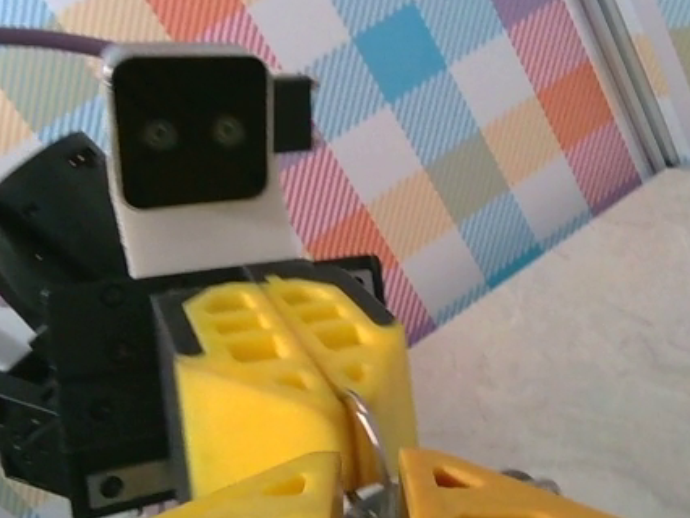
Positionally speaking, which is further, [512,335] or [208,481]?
[512,335]

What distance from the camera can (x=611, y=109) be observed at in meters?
0.829

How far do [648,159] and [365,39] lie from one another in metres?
0.421

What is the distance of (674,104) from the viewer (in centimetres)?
78.0

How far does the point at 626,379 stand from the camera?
0.524 metres

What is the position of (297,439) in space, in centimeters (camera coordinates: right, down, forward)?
(-0.8, 3.1, 11.1)

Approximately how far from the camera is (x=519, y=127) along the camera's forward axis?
31.55 inches

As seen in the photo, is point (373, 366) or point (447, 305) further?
point (447, 305)

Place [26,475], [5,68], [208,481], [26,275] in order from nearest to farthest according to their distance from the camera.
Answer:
[208,481]
[26,275]
[26,475]
[5,68]

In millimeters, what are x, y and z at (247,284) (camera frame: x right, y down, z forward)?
(-25, 6, 167)

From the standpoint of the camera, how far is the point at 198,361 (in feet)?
0.409

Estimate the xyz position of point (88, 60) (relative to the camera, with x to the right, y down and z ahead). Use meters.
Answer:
(-0.270, -0.209, 0.667)

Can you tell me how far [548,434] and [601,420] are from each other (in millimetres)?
44

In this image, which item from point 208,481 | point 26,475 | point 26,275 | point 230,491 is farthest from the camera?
point 26,475

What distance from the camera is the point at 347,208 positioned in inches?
30.21

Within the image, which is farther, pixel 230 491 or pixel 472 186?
pixel 472 186

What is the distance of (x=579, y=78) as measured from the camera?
0.808m

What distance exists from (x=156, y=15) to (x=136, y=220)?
570 mm

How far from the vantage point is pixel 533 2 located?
771 mm

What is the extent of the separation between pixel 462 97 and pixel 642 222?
257 millimetres

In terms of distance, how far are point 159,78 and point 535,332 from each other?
0.557 meters

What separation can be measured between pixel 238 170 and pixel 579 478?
1.297 feet

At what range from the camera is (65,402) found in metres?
0.164
